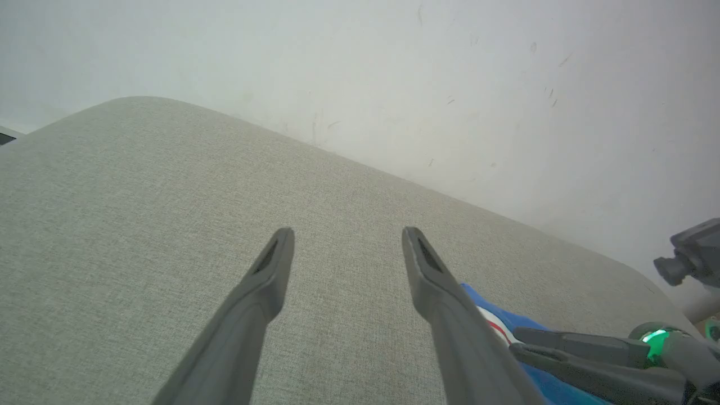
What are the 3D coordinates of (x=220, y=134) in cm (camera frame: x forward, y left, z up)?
(40.2, 19.9, 8.8)

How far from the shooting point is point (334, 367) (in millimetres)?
199

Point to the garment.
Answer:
(487, 310)

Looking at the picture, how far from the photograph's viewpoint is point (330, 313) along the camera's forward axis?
22.6 cm

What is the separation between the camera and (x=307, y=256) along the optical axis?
10.36 inches

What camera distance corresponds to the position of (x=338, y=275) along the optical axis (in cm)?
25.5

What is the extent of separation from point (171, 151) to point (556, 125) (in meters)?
0.66

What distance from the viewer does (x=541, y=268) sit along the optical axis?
391 millimetres

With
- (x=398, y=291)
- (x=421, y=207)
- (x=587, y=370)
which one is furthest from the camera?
(x=421, y=207)

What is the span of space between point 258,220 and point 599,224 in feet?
2.62

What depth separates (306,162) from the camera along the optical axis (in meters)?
0.41

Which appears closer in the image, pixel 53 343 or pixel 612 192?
pixel 53 343

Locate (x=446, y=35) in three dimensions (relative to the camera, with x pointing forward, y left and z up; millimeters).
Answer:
(475, -155, 276)

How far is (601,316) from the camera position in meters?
0.35

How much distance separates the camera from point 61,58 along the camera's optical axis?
0.57m

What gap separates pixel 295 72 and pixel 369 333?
0.49 m

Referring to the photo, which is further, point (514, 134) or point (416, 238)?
point (514, 134)

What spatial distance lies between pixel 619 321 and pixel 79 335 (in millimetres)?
564
